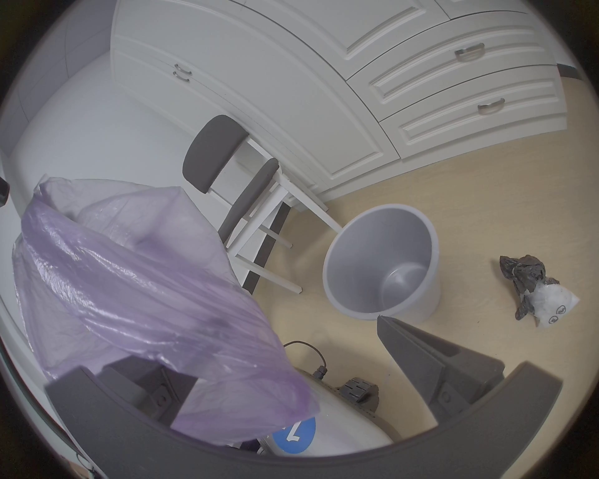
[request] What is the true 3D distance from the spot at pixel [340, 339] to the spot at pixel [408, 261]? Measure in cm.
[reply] 31.9 centimeters
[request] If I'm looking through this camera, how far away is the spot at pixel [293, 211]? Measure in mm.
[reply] 1341 millimeters
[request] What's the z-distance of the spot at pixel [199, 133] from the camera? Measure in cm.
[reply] 61.1 centimeters
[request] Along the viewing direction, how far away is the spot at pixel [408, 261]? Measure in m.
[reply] 0.402 meters
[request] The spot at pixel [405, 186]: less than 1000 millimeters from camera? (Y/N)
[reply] Y
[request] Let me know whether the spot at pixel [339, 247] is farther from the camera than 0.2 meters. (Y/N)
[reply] Y
